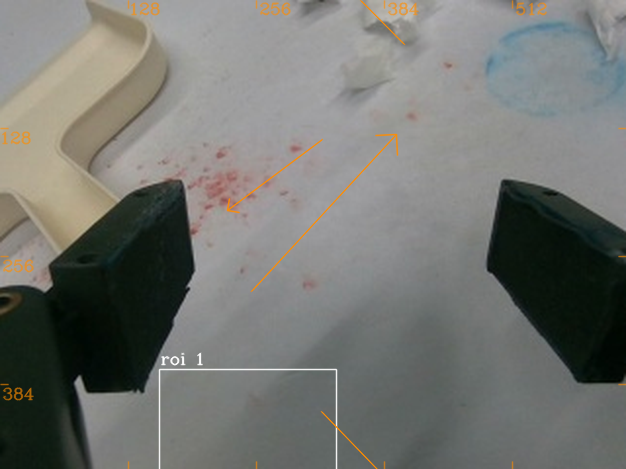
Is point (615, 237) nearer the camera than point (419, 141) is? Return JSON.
{"estimate": true}

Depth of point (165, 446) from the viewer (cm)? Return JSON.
{"estimate_cm": 12.3}

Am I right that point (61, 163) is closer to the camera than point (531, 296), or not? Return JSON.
{"estimate": false}

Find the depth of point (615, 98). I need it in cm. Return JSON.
{"estimate_cm": 14.0}

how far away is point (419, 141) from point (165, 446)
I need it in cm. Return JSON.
{"estimate_cm": 12.9}

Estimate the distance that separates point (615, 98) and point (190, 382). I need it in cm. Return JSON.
{"estimate_cm": 16.6}

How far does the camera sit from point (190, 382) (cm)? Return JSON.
{"estimate_cm": 13.1}

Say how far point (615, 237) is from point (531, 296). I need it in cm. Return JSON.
{"estimate_cm": 2.1}

